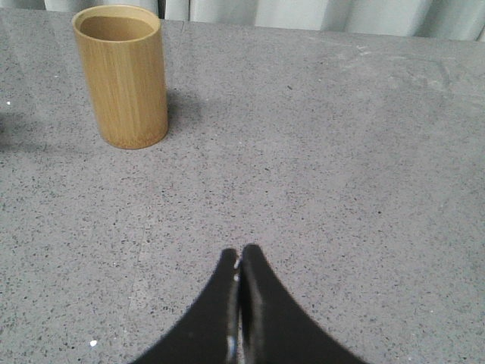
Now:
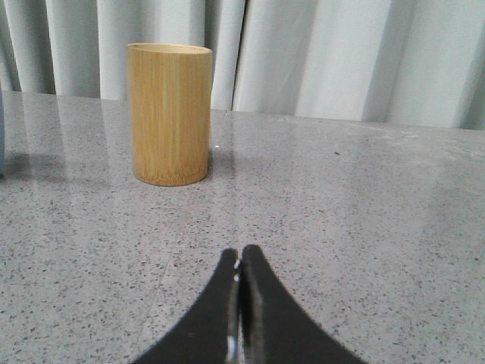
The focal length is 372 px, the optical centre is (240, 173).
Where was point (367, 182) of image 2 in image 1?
[311, 127]
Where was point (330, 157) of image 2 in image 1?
[283, 93]
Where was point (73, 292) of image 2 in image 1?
[73, 274]
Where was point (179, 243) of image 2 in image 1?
[149, 217]
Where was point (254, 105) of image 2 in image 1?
[212, 14]
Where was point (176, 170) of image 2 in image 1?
[139, 136]
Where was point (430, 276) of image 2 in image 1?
[340, 233]
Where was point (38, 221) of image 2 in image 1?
[27, 202]
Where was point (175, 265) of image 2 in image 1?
[148, 240]
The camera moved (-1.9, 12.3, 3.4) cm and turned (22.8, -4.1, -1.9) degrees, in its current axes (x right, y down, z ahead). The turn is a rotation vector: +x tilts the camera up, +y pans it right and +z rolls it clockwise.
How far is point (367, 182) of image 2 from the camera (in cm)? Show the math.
Match in image 1: (311, 127)
Lens distortion: small
Without the rotation = (311, 127) rotated by (-22.8, 4.1, 1.9) degrees = (341, 281)
Shift in y = 281 − 182 = 99 px
Pixels from centre = 281 − 173 = 108 px
Depth = (focal length × move down − pixels from centre × move ahead) / shift = (372 × 12.3 − 108 × 3.4) / 99 = (4575.6 − 367.2) / 99 = 4208.4 / 99 = 42.5 cm
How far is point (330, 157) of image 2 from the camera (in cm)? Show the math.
Match in image 1: (283, 93)
Lens distortion: small
Without the rotation = (283, 93) rotated by (-22.8, 4.1, 1.9) degrees = (310, 245)
Shift in y = 245 − 157 = 88 px
Pixels from centre = 245 − 173 = 72 px
Depth = (focal length × move down − pixels from centre × move ahead) / shift = (372 × 12.3 − 72 × 3.4) / 88 = (4575.6 − 244.8) / 88 = 4330.8 / 88 = 49.2 cm
